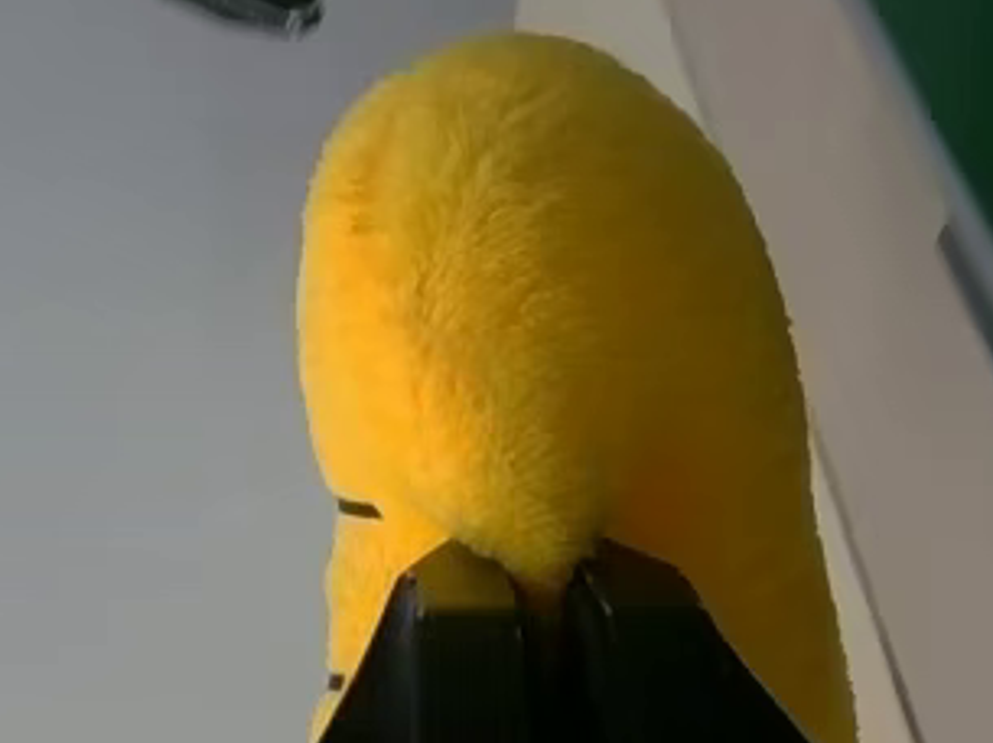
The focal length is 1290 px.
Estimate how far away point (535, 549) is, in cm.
9.0
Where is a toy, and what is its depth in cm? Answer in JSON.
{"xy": [542, 356], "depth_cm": 8.9}
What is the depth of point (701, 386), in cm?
9.6
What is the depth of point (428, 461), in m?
0.092
